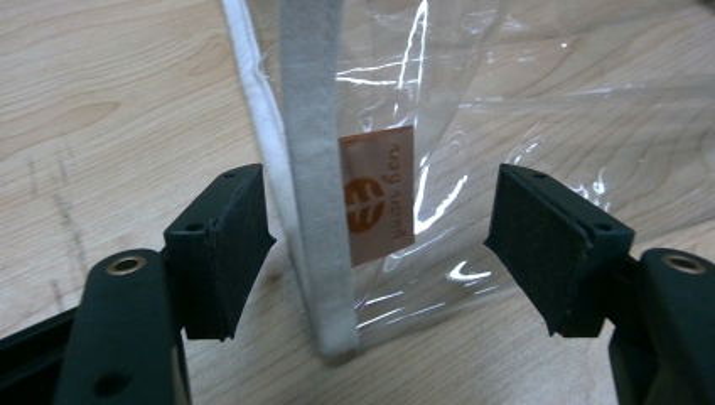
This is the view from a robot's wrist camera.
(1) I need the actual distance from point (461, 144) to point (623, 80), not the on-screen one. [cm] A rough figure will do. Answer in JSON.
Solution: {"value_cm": 9}
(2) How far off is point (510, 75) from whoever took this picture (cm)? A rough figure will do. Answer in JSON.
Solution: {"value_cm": 16}
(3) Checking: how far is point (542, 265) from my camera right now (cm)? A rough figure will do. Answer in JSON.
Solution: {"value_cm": 8}
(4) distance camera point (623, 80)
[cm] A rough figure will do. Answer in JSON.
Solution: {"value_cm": 17}
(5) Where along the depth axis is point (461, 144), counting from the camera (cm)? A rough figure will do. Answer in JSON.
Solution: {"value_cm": 14}
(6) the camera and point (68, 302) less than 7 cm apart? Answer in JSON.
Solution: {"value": false}
